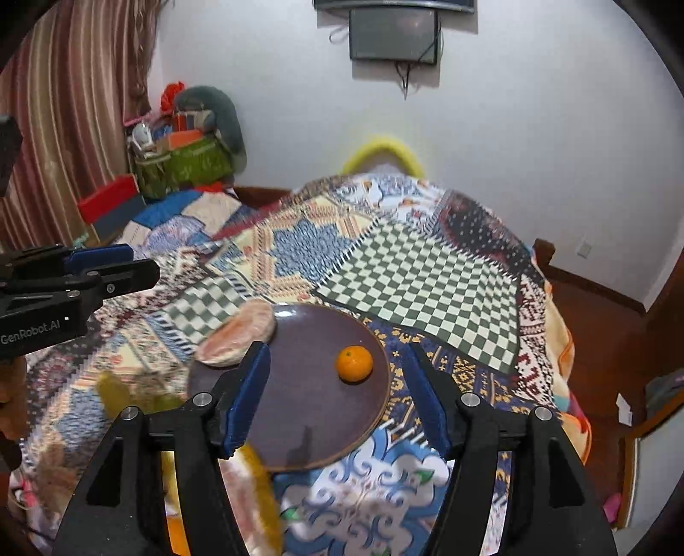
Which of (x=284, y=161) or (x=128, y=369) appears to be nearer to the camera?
(x=128, y=369)

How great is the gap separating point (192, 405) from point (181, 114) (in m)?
1.737

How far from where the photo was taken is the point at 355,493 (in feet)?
0.498

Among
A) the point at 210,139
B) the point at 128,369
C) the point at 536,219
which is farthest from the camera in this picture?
the point at 210,139

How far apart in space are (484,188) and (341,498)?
1359 mm

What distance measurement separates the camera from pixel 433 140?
3.466ft

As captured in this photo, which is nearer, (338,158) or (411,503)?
(411,503)

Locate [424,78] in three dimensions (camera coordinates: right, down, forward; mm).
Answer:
(403, -916, 867)

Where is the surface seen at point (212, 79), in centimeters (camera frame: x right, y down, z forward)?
(-76.0, -127.7, 115.7)

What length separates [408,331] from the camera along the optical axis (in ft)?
0.921

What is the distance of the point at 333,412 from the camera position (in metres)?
0.209

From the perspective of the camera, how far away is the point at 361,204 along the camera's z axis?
45.7 cm

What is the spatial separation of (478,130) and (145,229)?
4.711 feet

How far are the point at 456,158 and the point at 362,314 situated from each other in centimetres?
112.9

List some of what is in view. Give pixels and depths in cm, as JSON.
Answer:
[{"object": "small orange mandarin", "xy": [353, 363], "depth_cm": 22.5}]

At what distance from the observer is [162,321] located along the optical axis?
0.264 metres

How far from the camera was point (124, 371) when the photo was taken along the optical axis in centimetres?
21.7

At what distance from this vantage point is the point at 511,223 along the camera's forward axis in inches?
44.94
